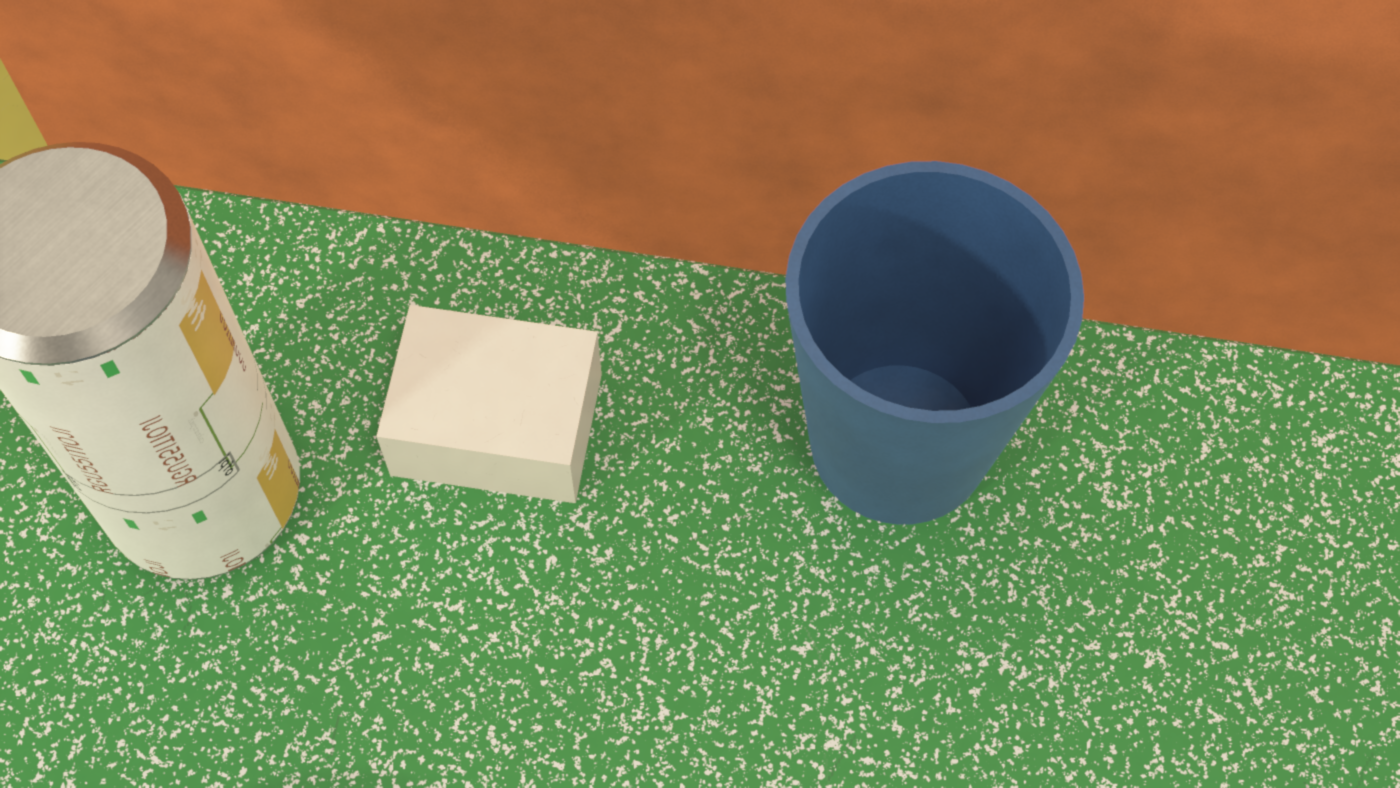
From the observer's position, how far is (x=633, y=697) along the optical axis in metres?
0.50

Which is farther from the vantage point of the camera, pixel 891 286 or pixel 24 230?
pixel 891 286

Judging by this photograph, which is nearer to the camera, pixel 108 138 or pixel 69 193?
pixel 69 193

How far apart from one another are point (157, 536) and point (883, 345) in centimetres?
19.4

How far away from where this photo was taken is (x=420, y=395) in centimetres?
51.2

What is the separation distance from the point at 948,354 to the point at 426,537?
5.80 inches

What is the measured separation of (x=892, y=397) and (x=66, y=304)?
0.23 m

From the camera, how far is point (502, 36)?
83.6 cm

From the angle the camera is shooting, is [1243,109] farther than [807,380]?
Yes

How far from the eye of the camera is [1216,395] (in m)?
0.54

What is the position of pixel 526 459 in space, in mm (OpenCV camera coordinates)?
(-44, 17, 505)

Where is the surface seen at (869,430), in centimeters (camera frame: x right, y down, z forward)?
(3.9, 0.8, 45.8)

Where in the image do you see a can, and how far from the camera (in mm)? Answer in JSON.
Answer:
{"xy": [136, 363], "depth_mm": 410}

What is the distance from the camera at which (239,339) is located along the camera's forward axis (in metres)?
0.46

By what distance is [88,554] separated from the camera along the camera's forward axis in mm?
520

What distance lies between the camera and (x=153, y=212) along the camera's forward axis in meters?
0.41

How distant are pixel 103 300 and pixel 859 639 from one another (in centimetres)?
21.3

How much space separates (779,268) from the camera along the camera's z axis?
97.5 cm
